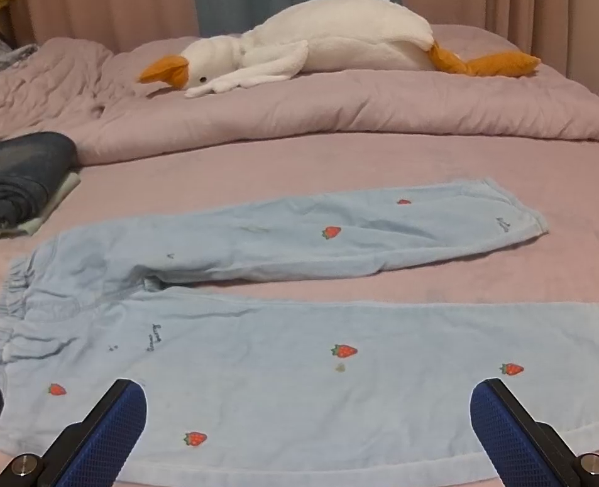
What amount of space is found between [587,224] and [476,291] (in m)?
0.23

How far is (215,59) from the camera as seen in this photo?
87.5 centimetres

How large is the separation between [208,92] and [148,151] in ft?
0.62

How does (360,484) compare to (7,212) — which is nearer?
(360,484)

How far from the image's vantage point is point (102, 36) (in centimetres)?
129.8

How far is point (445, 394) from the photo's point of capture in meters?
0.27

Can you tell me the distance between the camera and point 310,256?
1.318ft

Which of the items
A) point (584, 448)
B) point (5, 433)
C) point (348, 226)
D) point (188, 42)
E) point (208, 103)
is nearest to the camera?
point (584, 448)

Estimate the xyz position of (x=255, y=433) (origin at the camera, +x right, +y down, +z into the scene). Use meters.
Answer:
(-0.033, 0.139, 0.262)

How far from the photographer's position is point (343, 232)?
0.43 meters

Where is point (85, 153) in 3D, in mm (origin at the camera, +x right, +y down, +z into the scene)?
(-443, -191, 710)

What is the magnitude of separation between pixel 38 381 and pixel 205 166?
0.45 m

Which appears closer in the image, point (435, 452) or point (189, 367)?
point (435, 452)

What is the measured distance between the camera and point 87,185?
673 millimetres

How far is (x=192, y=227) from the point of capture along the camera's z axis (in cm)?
46.1

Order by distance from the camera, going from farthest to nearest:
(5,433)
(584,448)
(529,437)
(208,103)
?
(208,103), (5,433), (584,448), (529,437)

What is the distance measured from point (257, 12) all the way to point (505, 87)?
3.188 feet

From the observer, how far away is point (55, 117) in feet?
2.71

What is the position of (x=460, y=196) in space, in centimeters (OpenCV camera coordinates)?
(21.2, -6.5, 48.7)

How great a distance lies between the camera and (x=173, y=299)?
14.93 inches

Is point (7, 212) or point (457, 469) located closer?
point (457, 469)

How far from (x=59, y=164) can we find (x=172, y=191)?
25.8 cm

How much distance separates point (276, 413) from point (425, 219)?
27.8 centimetres
